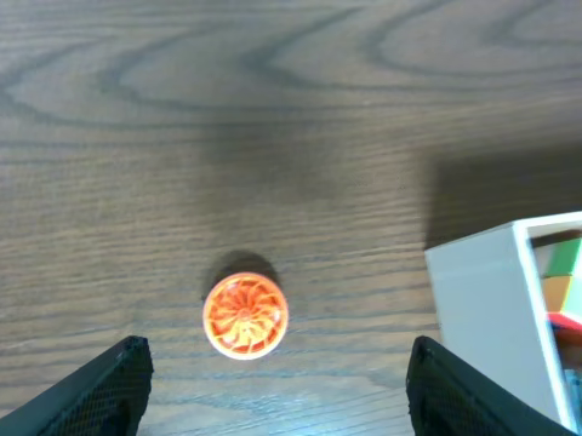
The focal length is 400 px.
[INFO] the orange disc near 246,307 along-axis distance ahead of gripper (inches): 4.8
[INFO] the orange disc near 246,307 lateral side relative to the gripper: left
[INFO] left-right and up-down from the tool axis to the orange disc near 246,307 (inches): 0.6 left, 3.3 down
